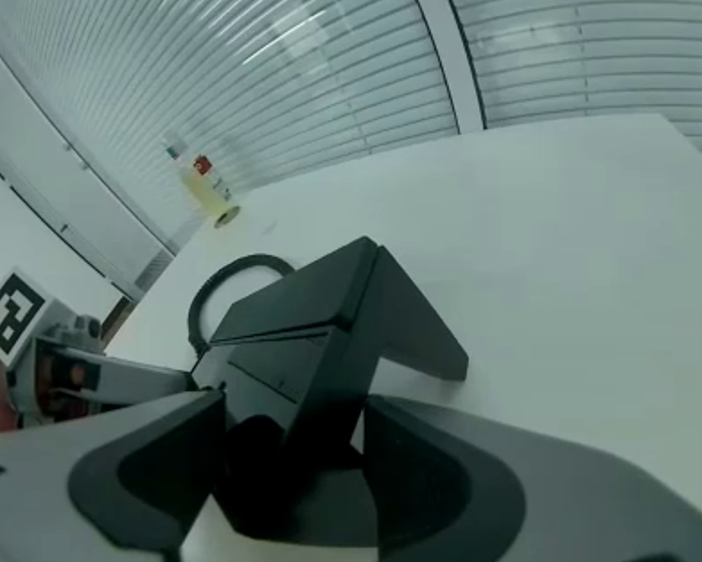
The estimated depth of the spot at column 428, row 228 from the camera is 25.9 cm.
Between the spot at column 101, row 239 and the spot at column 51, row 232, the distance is 144.5 cm.
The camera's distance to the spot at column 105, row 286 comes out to 209.2 cm.
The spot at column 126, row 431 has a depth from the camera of 4.6 cm.
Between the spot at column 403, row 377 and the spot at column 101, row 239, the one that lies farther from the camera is the spot at column 101, row 239.
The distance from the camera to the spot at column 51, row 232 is 159.0 cm.
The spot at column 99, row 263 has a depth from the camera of 165.3 cm.
